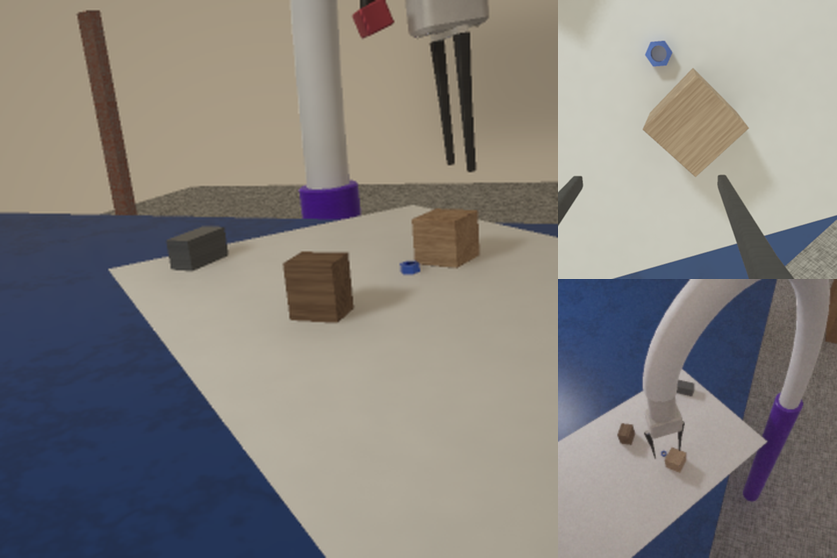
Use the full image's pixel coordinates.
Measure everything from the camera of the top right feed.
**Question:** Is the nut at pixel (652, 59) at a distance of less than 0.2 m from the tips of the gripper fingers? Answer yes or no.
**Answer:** yes

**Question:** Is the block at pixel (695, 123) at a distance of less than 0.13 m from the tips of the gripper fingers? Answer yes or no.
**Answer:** yes

